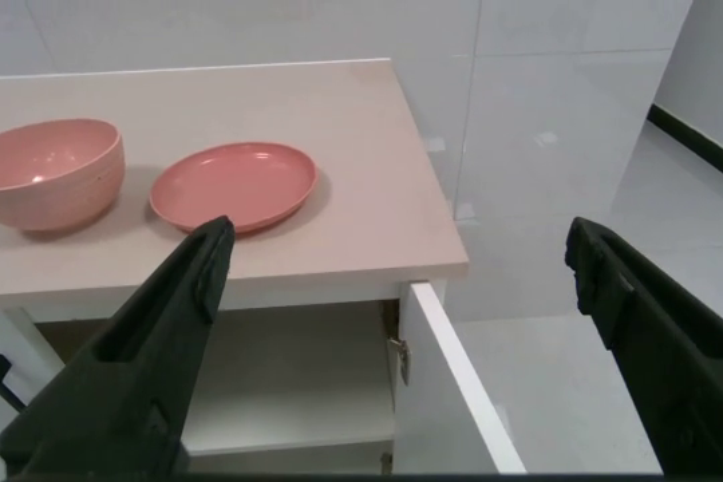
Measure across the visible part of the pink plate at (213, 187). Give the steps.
True size: about 16.2 cm
Endpoints: (153, 187), (312, 187)
Apparent size = 312 - 153 = 159 px
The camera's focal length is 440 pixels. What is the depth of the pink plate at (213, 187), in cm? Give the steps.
Distance = focal length * true size / apparent size = 440 * 16.2 / 159 = 44.8 cm
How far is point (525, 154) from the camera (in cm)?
100.6
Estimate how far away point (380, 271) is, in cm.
36.6
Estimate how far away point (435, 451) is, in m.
0.40
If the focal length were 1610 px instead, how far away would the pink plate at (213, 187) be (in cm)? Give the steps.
Distance = focal length * true size / apparent size = 1610 * 16.2 / 159 = 164.0 cm
